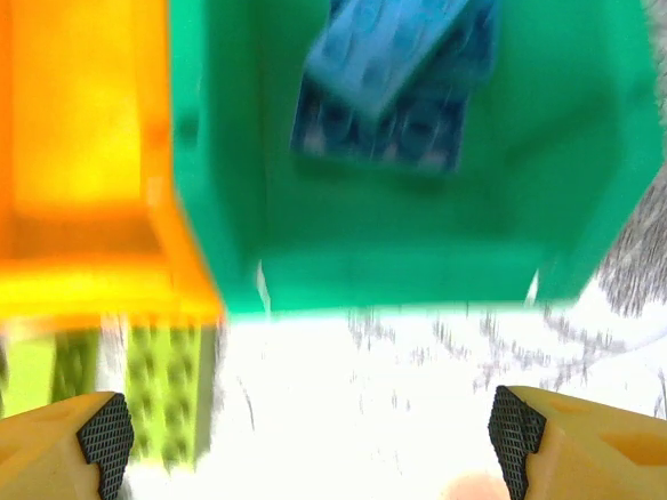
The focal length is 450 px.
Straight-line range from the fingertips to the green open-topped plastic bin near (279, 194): 11.4 centimeters.
